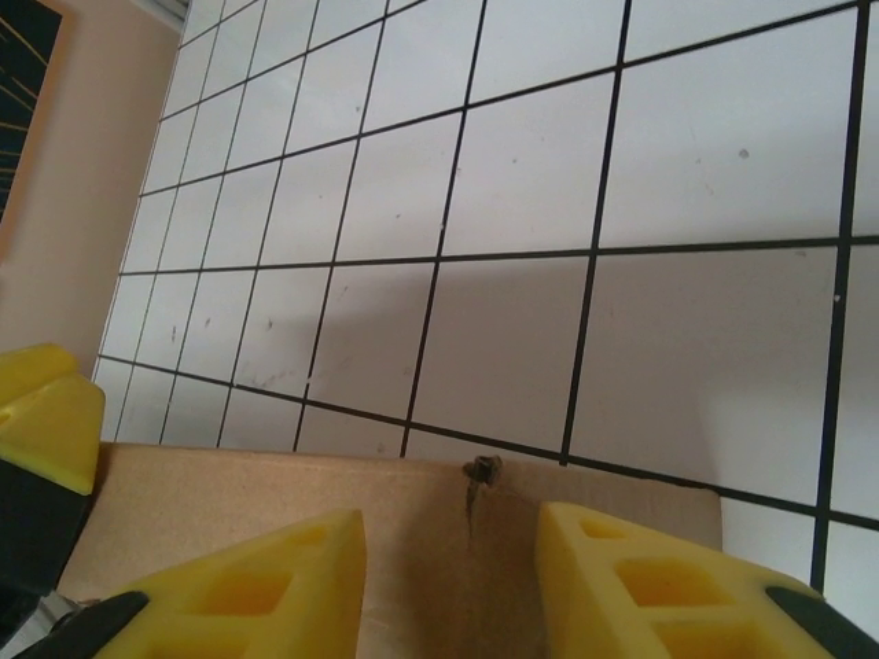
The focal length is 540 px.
The separation between the fingertips and the cardboard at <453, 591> measures 9 mm.
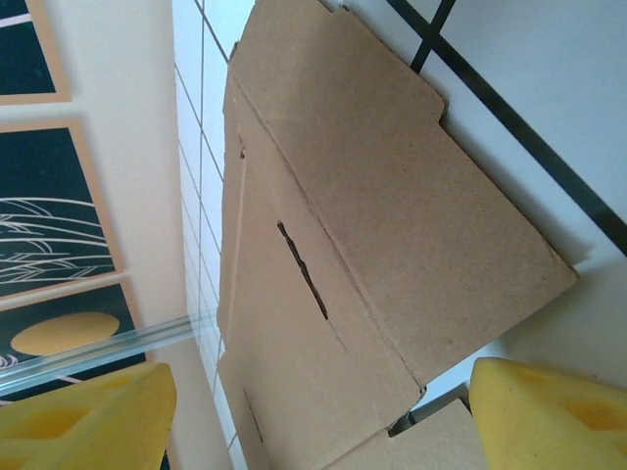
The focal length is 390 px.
The separation between the fingertips and the box at <377, 258> measures 55 mm.
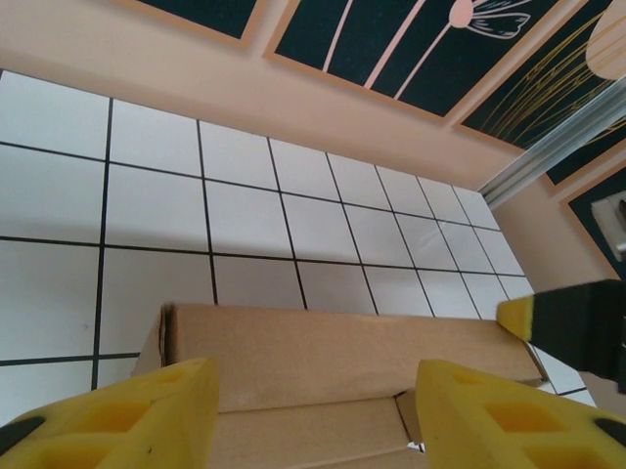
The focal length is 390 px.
The separation between the fingertips and the box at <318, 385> measures 111 mm.
